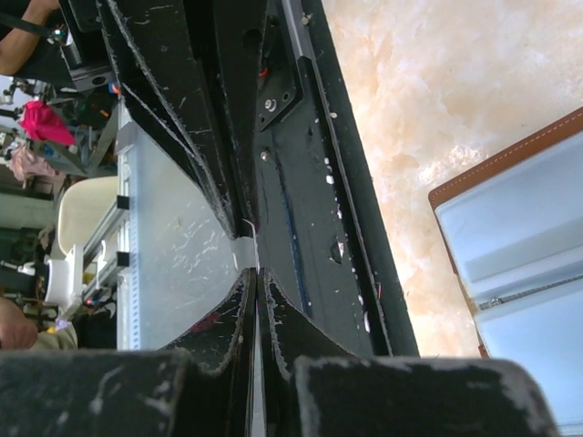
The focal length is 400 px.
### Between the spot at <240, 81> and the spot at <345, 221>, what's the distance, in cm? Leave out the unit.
21.0

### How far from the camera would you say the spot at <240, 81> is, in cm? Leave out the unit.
13.7

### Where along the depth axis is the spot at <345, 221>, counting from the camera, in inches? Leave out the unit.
13.0

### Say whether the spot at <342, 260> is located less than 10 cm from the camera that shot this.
No.

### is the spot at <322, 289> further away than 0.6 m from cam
No.

